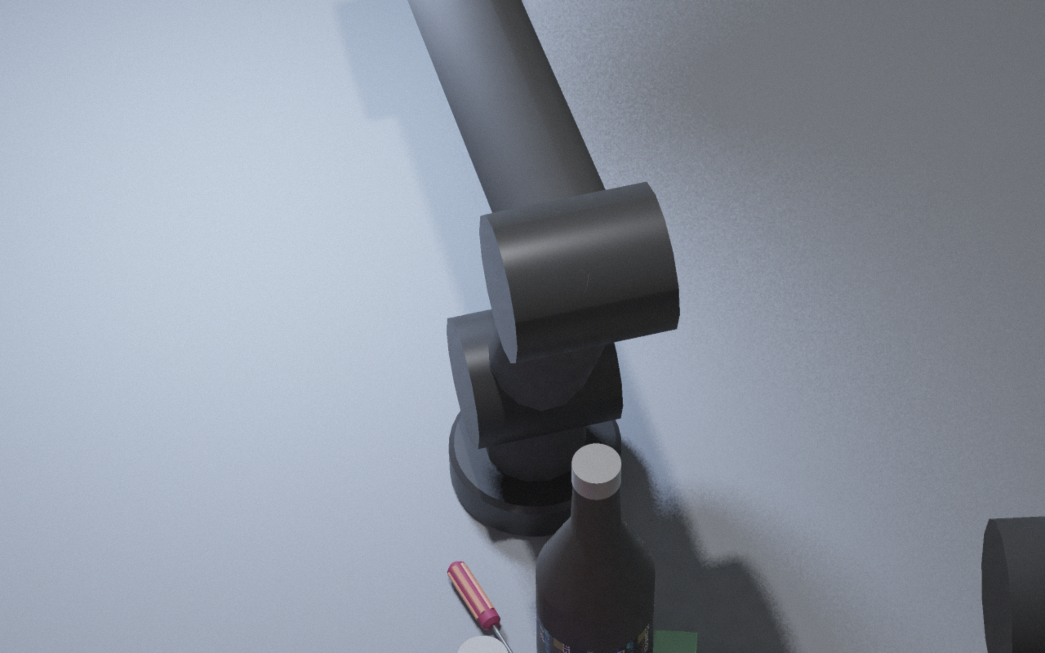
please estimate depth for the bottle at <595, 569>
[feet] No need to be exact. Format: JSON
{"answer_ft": 7}
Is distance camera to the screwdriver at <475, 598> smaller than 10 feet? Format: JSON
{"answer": true}
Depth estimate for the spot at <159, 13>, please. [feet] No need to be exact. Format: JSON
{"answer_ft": 9}
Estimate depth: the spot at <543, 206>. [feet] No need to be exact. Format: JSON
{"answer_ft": 6}
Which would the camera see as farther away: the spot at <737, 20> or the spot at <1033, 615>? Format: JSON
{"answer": "spot at <737, 20>"}
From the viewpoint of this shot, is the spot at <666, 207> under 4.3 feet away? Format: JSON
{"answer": false}
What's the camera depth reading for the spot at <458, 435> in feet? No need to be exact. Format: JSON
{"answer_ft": 8}
